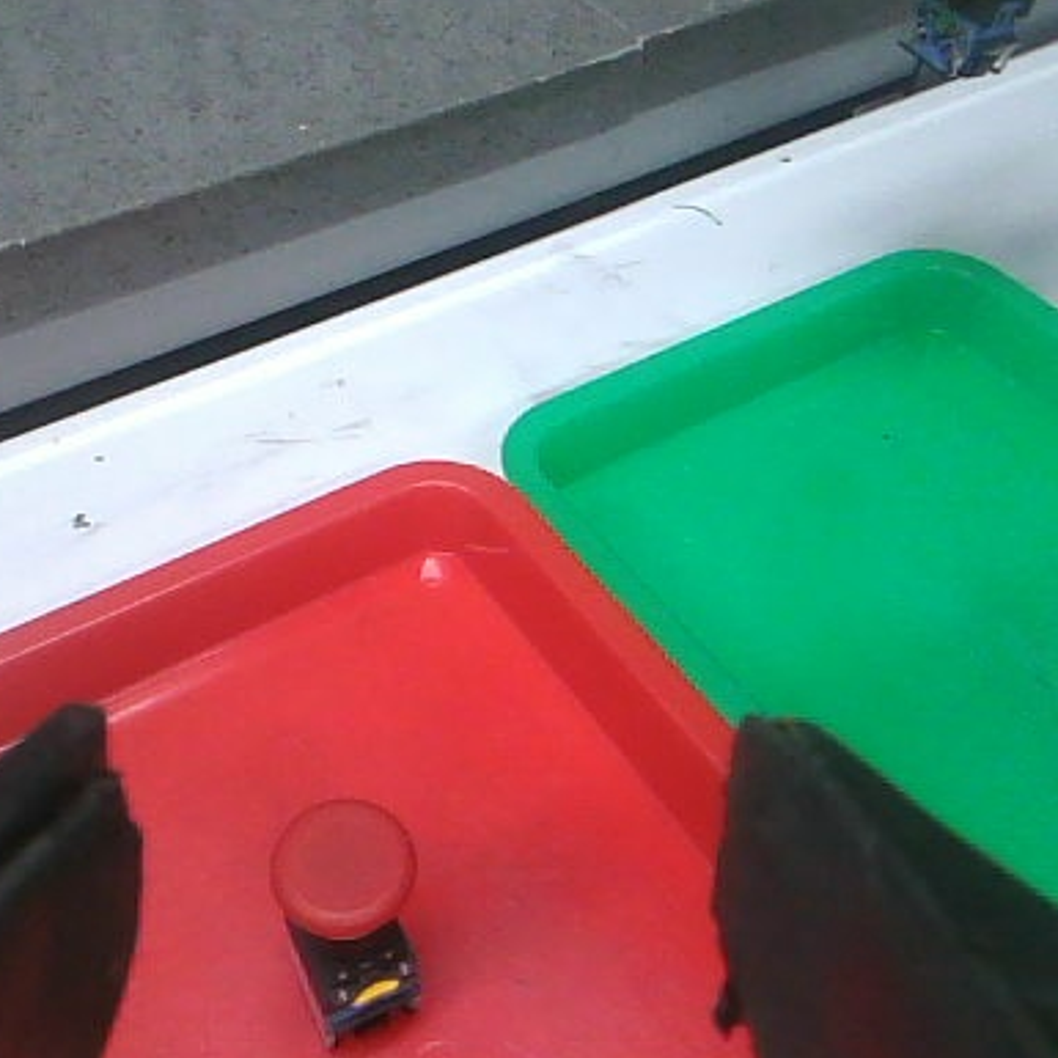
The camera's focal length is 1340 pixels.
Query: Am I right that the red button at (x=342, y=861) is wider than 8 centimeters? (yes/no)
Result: No
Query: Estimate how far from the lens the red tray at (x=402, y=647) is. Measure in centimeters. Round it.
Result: ~50 centimeters
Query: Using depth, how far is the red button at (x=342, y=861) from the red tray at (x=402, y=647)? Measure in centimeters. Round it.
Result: ~15 centimeters
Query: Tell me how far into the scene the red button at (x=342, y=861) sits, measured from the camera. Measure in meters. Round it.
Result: ~0.35 meters
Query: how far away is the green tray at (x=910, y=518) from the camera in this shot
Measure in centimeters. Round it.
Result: ~54 centimeters
